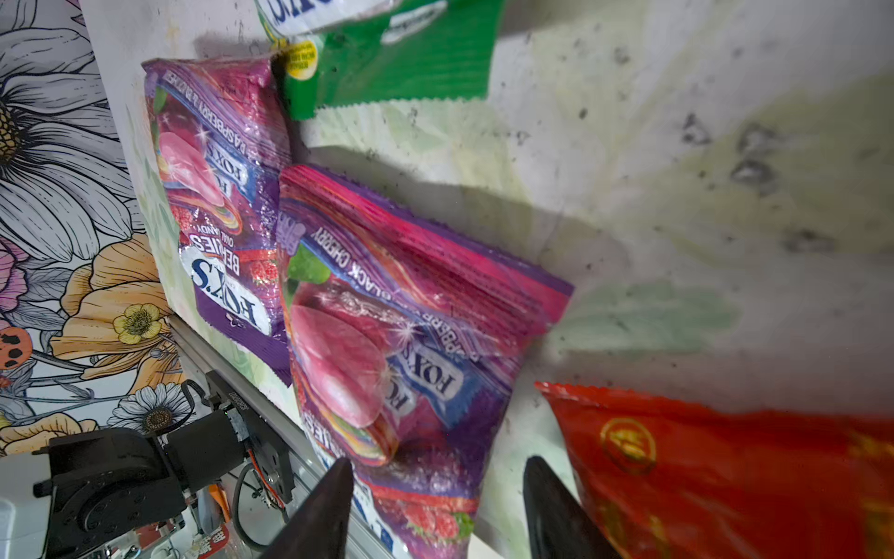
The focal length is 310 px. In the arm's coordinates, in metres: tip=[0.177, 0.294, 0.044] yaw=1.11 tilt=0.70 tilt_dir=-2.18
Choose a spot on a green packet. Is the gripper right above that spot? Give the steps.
Green packet: at (417, 53)
Spot straight below the gripper: (452, 458)
Error right in the image ≈ -0.021 m
Error up in the image ≈ 0.105 m
Image right, in the arm's axes = (cos(yaw), sin(yaw)) = (cos(1.11), sin(1.11)) = (0.445, 0.896)
Image up, in the arm's axes = (-sin(yaw), cos(yaw)) = (-0.896, 0.445)
Move = error right · image right + error up · image up = -0.021 · (0.445, 0.896) + 0.105 · (-0.896, 0.445) = (-0.103, 0.028) m
Target = tip + move = (0.177, 0.294) + (-0.103, 0.028) = (0.074, 0.322) m
Distance to move = √((-0.103)² + 0.028²) = 0.107 m
Lined up (within 0.02 m)? 0.107 ≥ 0.02, so no
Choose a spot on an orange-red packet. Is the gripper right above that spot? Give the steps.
Orange-red packet: at (700, 482)
Spot straight below the gripper: (452, 458)
Error right in the image ≈ 0.057 m
Error up in the image ≈ 0.020 m (measured parallel to the ground, though from here the point appears below the landing spot)
Image right, in the arm's axes = (cos(yaw), sin(yaw)) = (cos(1.11), sin(1.11)) = (0.445, 0.896)
Image up, in the arm's axes = (-sin(yaw), cos(yaw)) = (-0.896, 0.445)
Move = error right · image right + error up · image up = 0.057 · (0.445, 0.896) + 0.020 · (-0.896, 0.445) = (0.007, 0.060) m
Target = tip + move = (0.177, 0.294) + (0.007, 0.060) = (0.184, 0.354) m
Distance to move = √(0.007² + 0.060²) = 0.060 m
Lined up (within 0.02 m)? 0.060 ≥ 0.02, so no
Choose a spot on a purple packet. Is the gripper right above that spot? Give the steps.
Purple packet: at (212, 101)
Spot straight below the gripper: (452, 458)
Error right in the image ≈ -0.127 m
Error up in the image ≈ 0.103 m
Image right, in the arm's axes = (cos(yaw), sin(yaw)) = (cos(1.11), sin(1.11)) = (0.445, 0.896)
Image up, in the arm's axes = (-sin(yaw), cos(yaw)) = (-0.896, 0.445)
Move = error right · image right + error up · image up = -0.127 · (0.445, 0.896) + 0.103 · (-0.896, 0.445) = (-0.149, -0.068) m
Target = tip + move = (0.177, 0.294) + (-0.149, -0.068) = (0.028, 0.226) m
Distance to move = √((-0.149)² + (-0.068)²) = 0.164 m
Lined up (within 0.02 m)? 0.164 ≥ 0.02, so no
